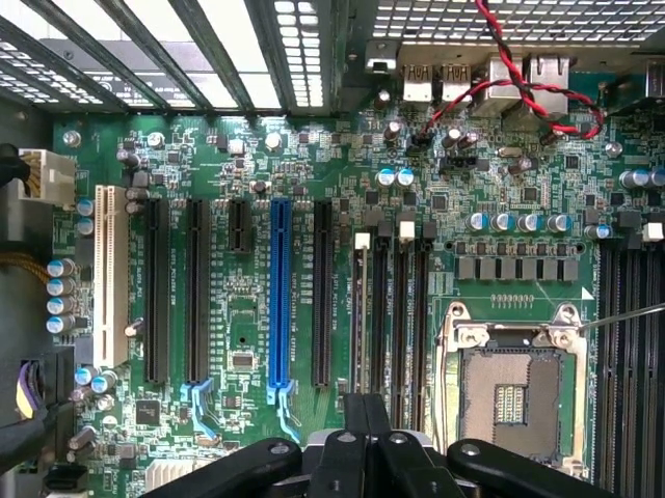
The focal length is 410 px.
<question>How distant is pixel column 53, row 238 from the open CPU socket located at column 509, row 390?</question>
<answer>24.3 centimeters</answer>
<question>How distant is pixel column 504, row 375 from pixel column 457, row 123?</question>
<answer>12.9 centimeters</answer>
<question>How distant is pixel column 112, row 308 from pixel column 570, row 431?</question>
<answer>23.5 centimeters</answer>
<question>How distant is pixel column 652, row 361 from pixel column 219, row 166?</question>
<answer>24.0 centimeters</answer>
